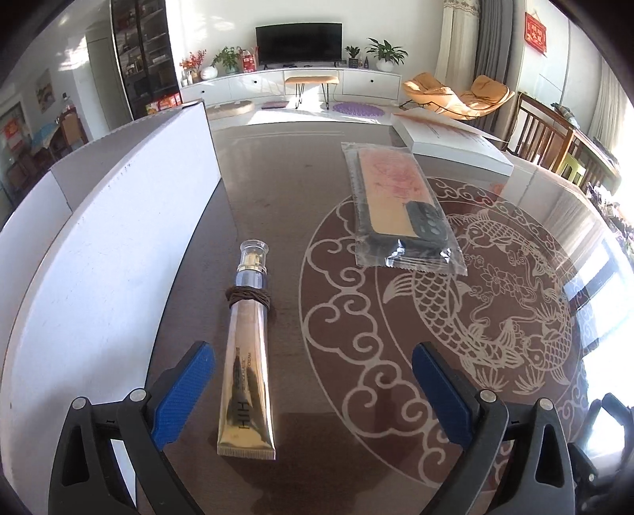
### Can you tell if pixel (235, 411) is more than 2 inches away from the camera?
yes

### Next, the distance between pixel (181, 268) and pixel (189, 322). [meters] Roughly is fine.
~0.05 meters

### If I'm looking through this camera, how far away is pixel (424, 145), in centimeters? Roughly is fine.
~29 centimeters

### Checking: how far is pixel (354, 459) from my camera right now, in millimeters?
~106 millimeters

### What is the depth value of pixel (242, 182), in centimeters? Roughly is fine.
~26 centimeters

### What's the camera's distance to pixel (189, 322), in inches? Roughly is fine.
~6 inches

